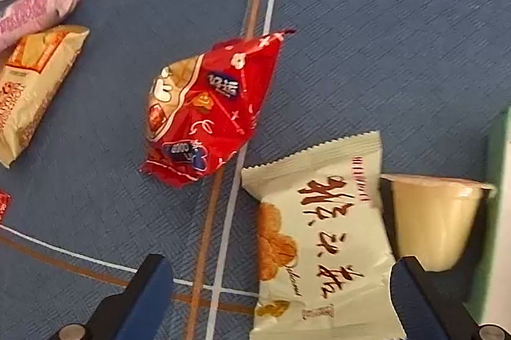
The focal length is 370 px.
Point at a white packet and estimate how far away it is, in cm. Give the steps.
Pixel: (323, 248)
Endpoints: (258, 252), (387, 236)
Size in pixels = √((387 − 258)² + (252 − 236)²) = 130 px
True size ≈ 5.2 cm
Depth = focal length × true size ÷ size in pixels = 370 × 5.2 ÷ 130 = 14.8 cm
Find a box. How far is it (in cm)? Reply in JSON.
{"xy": [502, 158], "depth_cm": 12.9}
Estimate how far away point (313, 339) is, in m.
0.13
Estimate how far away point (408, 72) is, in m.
0.18
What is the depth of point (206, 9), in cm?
21.8
